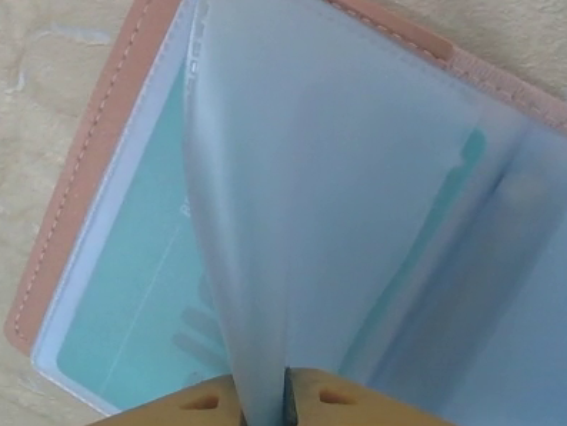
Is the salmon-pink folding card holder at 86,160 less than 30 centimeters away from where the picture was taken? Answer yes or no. Yes
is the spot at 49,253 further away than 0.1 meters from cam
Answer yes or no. Yes
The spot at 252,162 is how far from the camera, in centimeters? Approximately 10.9 centimeters
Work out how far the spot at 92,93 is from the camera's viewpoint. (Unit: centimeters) Approximately 11.9 centimeters
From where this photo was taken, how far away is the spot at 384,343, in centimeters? Approximately 11.2 centimeters
